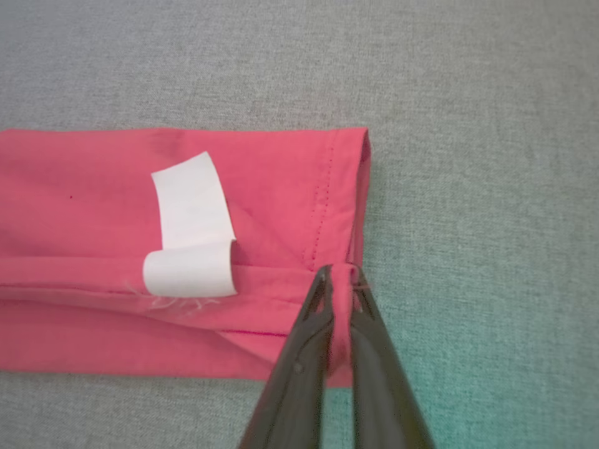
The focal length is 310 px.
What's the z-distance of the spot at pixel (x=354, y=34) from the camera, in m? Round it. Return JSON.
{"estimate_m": 0.17}
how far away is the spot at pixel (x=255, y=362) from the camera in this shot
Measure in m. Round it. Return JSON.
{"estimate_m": 0.12}
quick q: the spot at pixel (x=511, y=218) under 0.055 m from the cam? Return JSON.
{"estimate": false}
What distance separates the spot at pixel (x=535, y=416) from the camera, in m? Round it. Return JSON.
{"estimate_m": 0.10}
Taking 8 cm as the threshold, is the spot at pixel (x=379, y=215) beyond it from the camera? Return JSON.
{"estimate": true}
